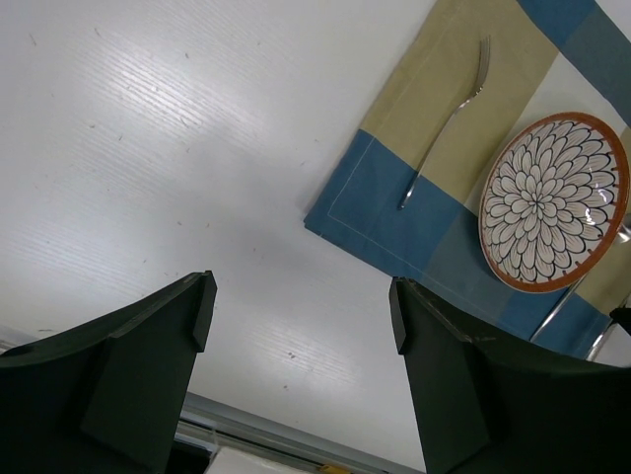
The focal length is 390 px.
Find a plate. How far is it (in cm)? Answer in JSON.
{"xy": [552, 202], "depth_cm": 46.5}
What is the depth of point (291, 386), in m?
0.447
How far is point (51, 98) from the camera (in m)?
0.318
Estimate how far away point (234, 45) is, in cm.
34.2
